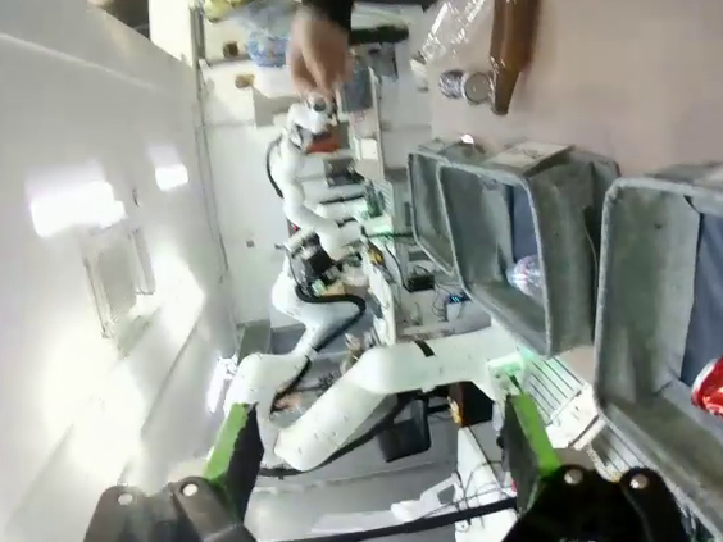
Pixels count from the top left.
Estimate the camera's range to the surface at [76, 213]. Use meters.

About 2.420 m.

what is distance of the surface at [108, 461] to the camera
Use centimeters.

About 230.4 cm.

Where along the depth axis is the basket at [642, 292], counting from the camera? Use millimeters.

About 366 mm.

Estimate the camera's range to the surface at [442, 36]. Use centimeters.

About 83.1 cm.

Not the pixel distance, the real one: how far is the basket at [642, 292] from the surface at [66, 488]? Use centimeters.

About 254.8 cm.

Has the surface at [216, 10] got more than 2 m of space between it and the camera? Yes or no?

No.

